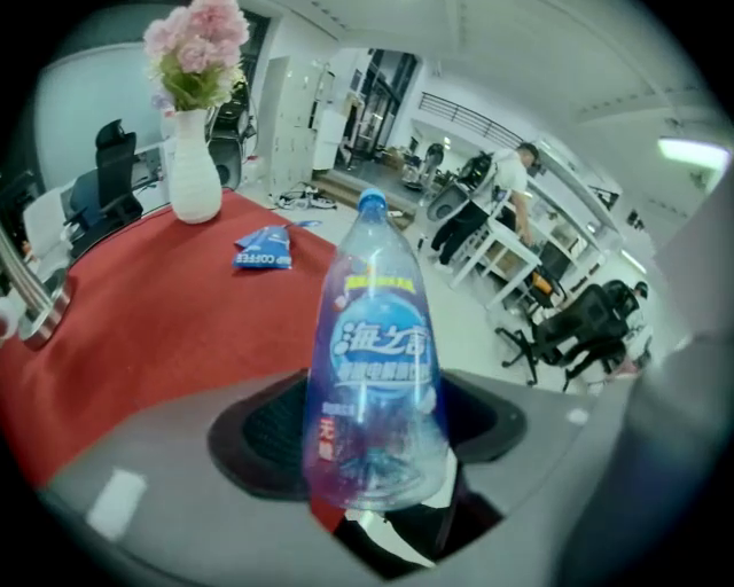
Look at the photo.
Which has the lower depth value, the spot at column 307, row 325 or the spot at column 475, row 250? The spot at column 307, row 325
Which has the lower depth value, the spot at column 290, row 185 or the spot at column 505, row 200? The spot at column 505, row 200
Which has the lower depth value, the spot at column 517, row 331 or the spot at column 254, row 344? The spot at column 254, row 344
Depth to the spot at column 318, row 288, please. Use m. ~0.23 m
